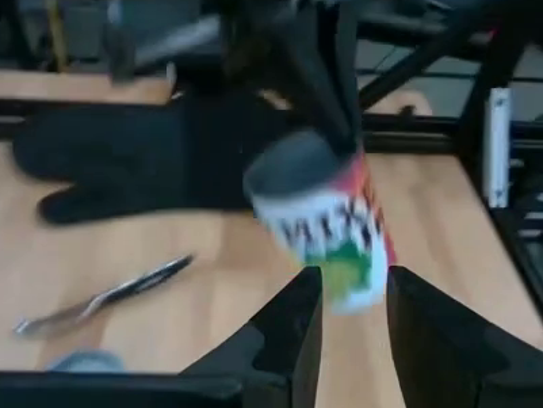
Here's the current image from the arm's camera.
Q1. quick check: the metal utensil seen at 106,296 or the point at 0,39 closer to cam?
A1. metal utensil seen at 106,296

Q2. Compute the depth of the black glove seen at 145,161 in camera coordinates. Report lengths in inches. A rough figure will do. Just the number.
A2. 21

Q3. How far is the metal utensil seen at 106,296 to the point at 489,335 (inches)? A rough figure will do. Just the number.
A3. 16

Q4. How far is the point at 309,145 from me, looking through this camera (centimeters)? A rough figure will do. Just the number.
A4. 25

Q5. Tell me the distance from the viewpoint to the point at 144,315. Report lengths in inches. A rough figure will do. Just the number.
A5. 16

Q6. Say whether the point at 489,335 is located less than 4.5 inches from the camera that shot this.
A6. Yes

